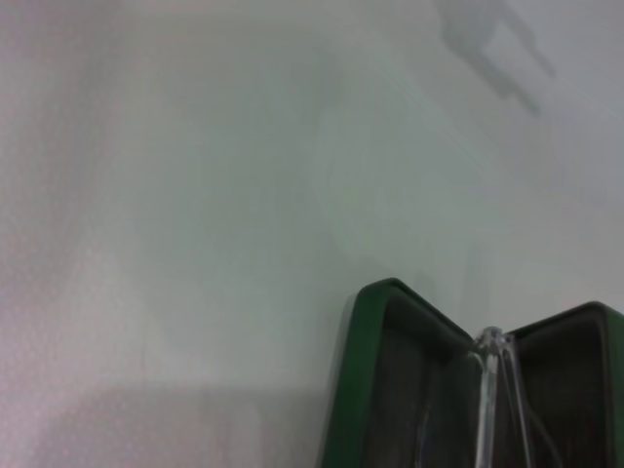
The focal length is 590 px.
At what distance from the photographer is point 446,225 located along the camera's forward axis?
1.010ft

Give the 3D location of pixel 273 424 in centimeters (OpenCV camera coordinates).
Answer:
(-1.6, 6.6, 20.7)

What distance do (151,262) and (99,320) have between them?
2.7 centimetres

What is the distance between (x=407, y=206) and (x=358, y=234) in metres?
0.041

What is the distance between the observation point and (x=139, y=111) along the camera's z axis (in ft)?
0.729

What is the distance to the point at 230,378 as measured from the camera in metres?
0.203

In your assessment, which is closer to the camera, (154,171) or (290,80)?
(154,171)

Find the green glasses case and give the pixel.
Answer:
(385,391)

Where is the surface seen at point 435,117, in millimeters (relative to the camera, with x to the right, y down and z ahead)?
(67, -67, 338)

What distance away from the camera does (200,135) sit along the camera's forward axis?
235 millimetres

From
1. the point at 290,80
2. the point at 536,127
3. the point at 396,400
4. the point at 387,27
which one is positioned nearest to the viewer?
the point at 396,400

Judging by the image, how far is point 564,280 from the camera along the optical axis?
357 mm

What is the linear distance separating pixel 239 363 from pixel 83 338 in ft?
0.174

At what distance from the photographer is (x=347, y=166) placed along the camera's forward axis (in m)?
0.279

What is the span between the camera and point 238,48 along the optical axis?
0.265 meters

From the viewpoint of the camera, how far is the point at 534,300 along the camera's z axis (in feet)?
1.085

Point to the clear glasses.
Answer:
[492, 362]

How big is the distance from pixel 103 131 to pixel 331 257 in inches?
4.04
